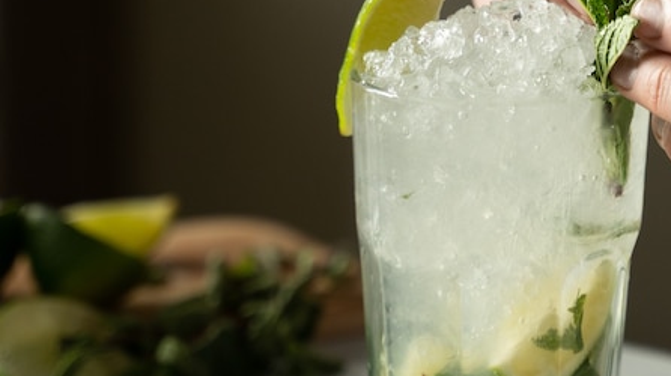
Prompt: In this picture, how far from the camera is the glass rim?
Response: 20.2 inches

Prompt: How far is the glass rim at (x=492, y=97) to the lime wedge at (x=391, y=18)?
Response: 3.0 inches

Prompt: In this picture, how far from the camera is the lime wedge at (x=391, y=18)?
Response: 22.8 inches

